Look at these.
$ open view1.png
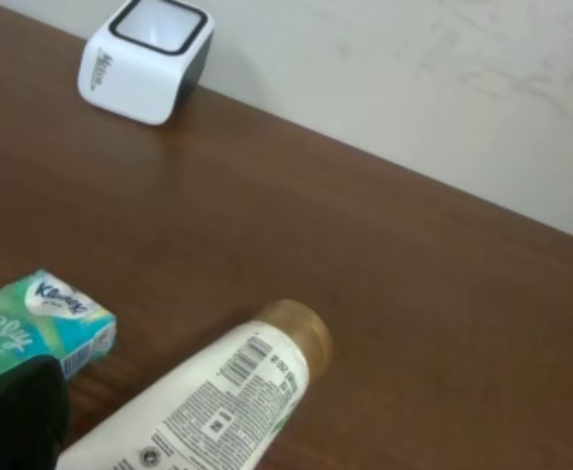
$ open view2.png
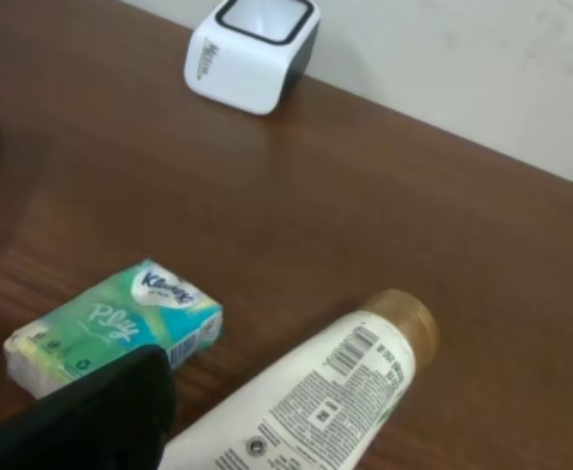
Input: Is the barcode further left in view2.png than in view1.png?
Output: No.
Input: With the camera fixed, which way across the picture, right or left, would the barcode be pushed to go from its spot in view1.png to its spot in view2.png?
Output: Right.
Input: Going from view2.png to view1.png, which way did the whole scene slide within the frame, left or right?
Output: Left.
